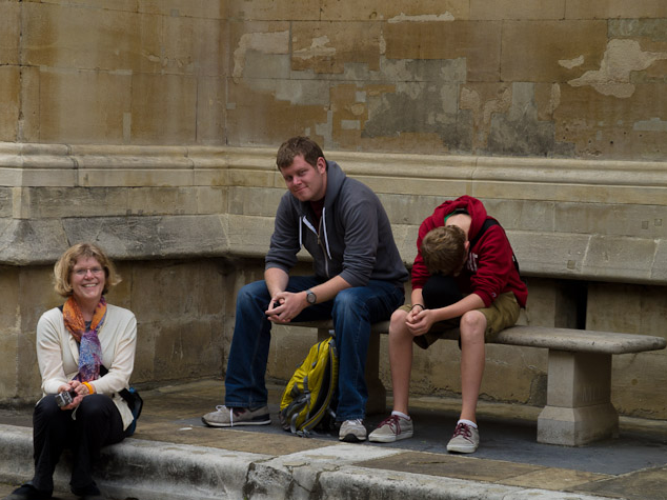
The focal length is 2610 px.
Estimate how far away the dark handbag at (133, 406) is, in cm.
1231.2
